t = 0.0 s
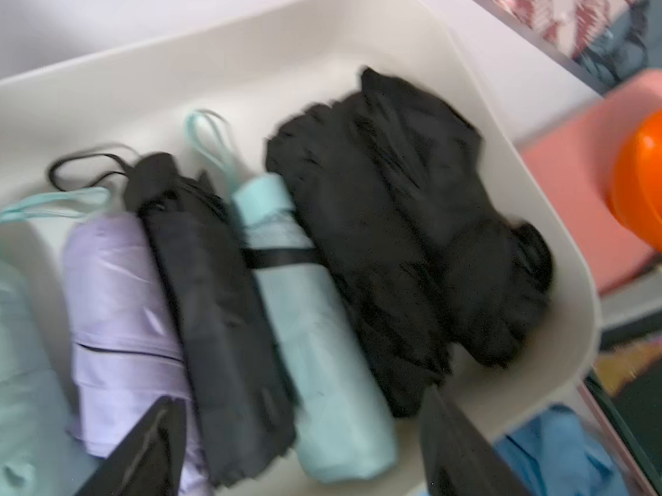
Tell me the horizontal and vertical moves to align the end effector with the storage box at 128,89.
109 mm to the left and 33 mm up, then it's aligned.
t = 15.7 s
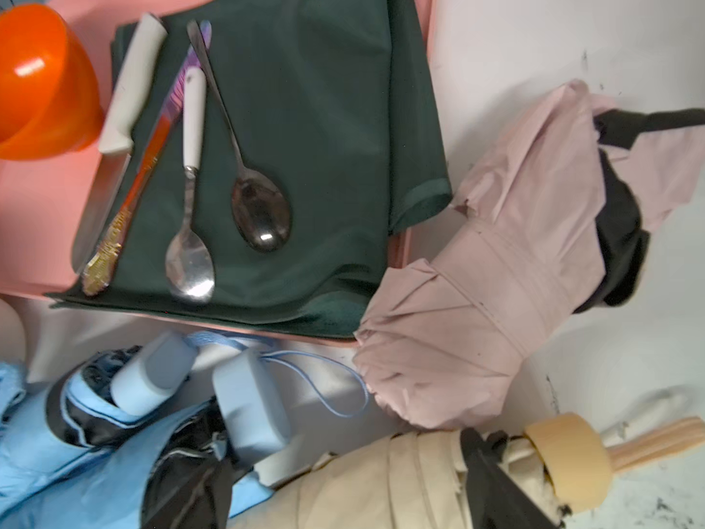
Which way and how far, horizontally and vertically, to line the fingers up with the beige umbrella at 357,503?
That's 4 mm to the right and 46 mm down.
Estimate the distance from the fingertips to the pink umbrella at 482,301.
Around 86 mm, I'd say.
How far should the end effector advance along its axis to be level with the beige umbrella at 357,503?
The beige umbrella at 357,503: 20 mm.
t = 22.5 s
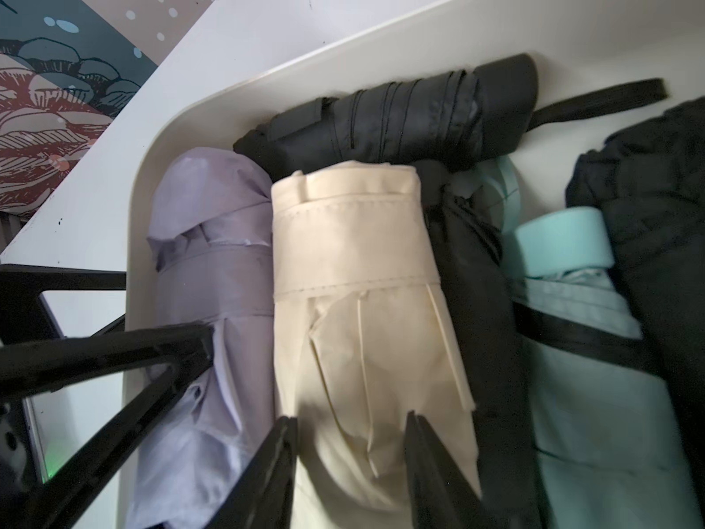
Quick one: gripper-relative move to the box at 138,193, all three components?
It's 121 mm to the left, 45 mm up and 104 mm forward.
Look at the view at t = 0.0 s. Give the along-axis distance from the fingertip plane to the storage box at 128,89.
Approximately 180 mm.
